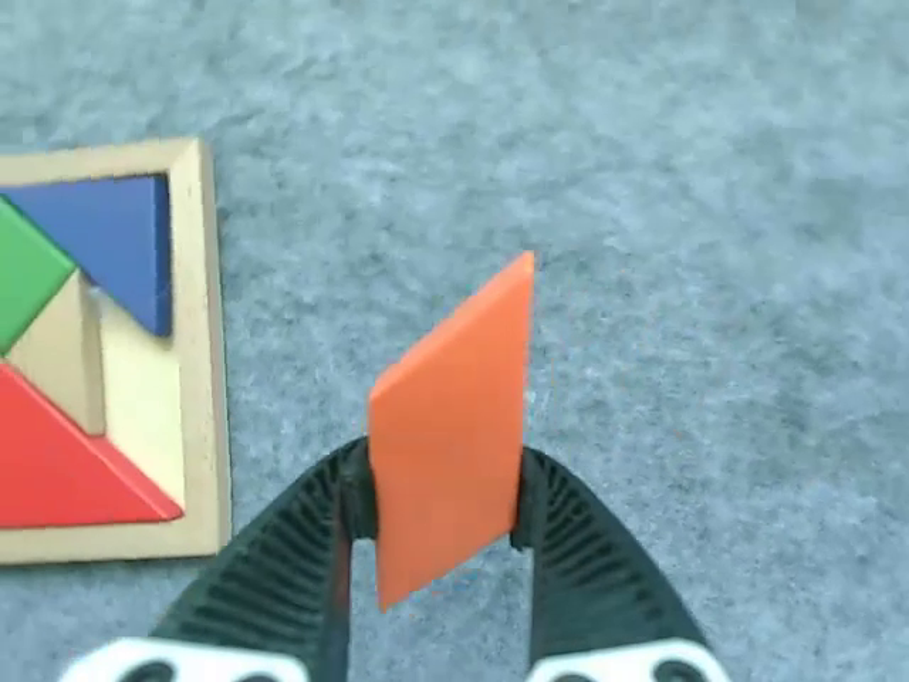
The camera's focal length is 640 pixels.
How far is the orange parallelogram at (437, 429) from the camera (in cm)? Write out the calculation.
Actual size ≈ 2.7 cm
Endpoints: (369, 425), (522, 436)
Size in the image = √((522 - 369)² + (436 - 425)²) = 153 px
Distance from the camera = focal length · actual size / size in the image = 640 · 2.7 / 153 = 11.3 cm
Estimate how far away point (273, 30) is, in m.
0.193
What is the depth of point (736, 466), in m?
0.172
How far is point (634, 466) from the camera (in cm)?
17.4
